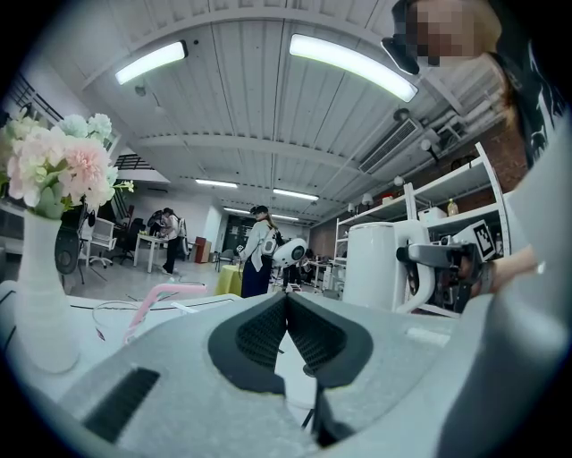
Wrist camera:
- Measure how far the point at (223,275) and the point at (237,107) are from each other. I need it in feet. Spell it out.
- eight feet
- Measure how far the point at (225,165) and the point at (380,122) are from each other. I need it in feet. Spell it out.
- eleven feet
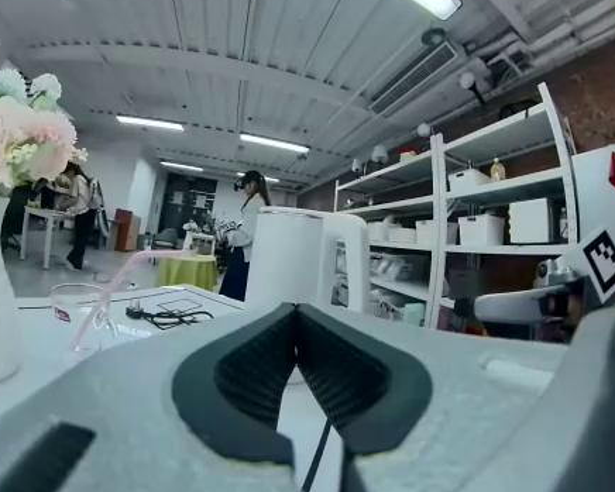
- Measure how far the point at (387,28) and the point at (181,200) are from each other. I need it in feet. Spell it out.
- seventeen feet
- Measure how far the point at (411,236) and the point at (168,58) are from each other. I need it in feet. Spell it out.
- eleven feet
